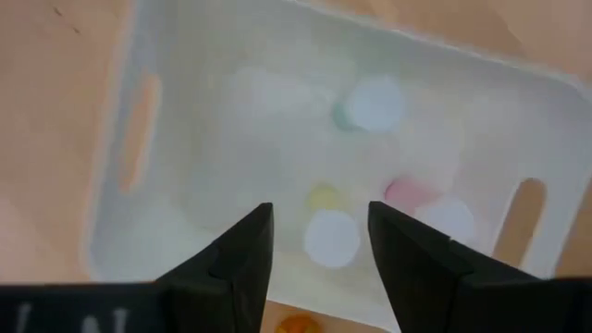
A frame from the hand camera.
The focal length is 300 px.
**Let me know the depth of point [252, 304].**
Maybe 0.081 meters.

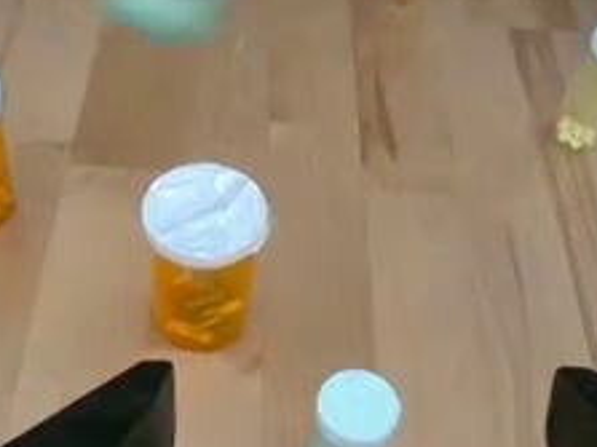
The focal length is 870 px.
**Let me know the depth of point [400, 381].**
Maybe 0.353 meters.

